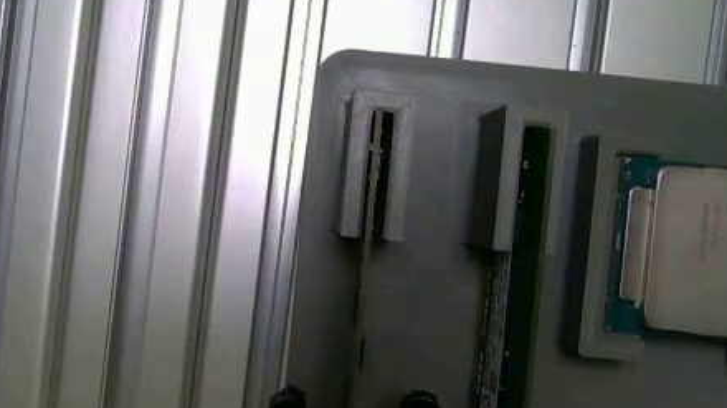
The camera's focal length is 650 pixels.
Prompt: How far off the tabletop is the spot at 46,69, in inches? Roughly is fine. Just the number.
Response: 0

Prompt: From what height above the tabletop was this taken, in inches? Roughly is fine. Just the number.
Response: 7

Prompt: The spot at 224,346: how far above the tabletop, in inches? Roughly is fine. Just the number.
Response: 0

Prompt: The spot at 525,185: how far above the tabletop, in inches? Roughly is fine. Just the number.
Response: 1

